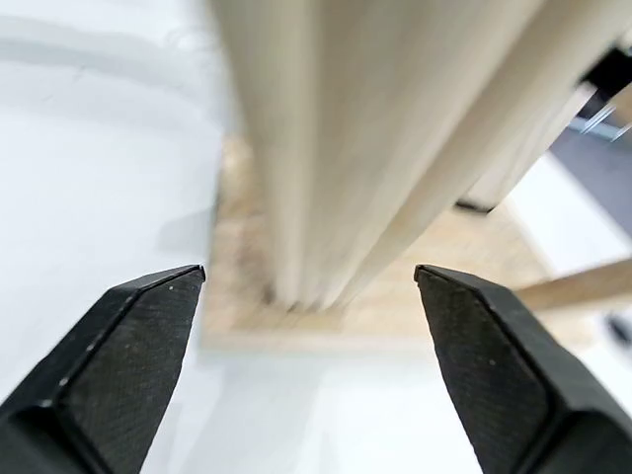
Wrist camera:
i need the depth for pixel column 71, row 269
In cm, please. about 15.4 cm
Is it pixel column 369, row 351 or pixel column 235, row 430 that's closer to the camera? pixel column 235, row 430
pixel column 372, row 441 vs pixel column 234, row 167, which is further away pixel column 234, row 167
